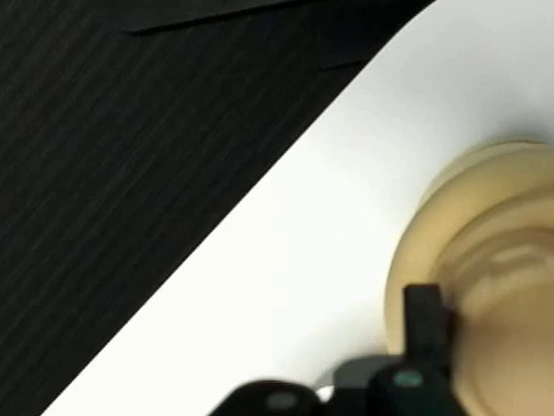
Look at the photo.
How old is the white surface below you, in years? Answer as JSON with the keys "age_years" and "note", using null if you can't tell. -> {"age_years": null, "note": "I can't tell its age from a photo."}
Estimate the true distance between the spot at <551, 61> and the spot at pixel <548, 361>. (in m) -> 0.282 m
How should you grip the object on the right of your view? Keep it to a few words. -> Gently, by its rim or sides.
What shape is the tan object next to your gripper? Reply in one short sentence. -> It looks round, with curved rims.
Checking: how far is the spot at <102, 396> from my camera right now, in m? -> 0.455 m
How far does the spot at pixel <548, 361> lie from the point of view of this shot, in m? -> 0.154 m
